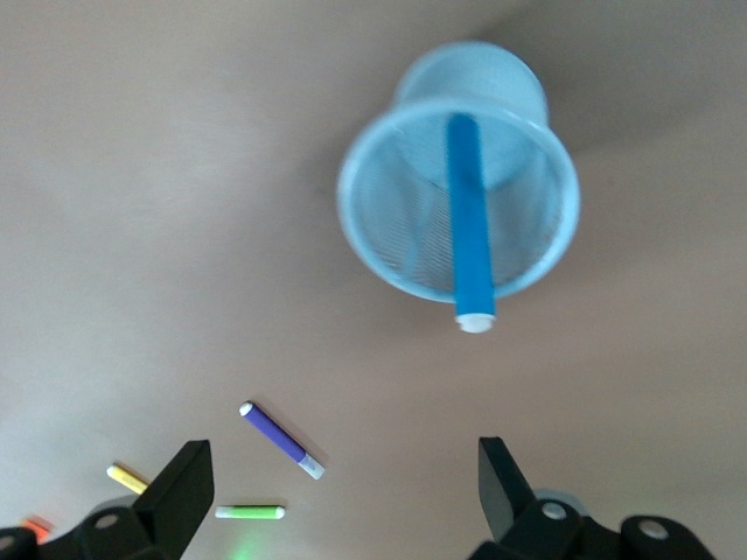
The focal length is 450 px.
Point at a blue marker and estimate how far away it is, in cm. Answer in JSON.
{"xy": [469, 223], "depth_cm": 19.8}
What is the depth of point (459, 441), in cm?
43.8
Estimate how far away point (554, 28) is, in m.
0.213
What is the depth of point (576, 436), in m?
0.391
